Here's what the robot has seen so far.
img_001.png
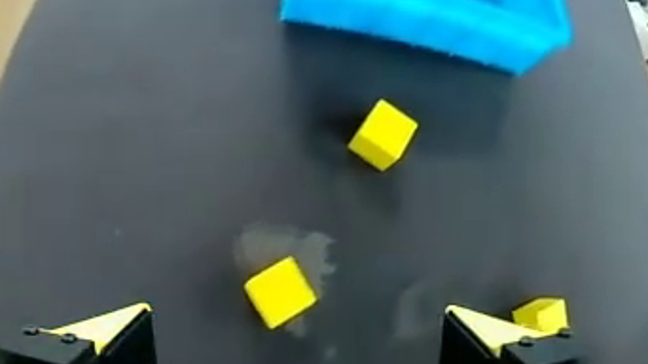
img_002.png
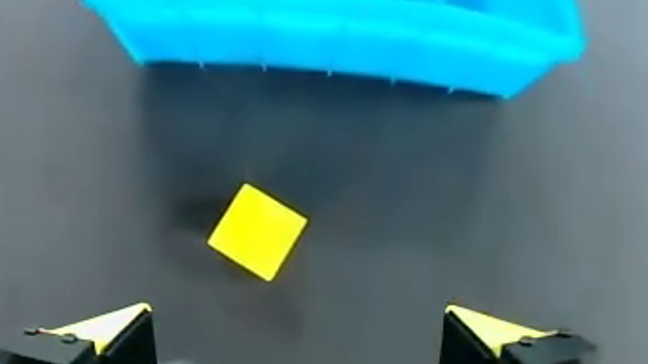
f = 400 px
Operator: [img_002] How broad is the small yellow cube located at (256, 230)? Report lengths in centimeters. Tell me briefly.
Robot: Somewhere near 3.1 cm.
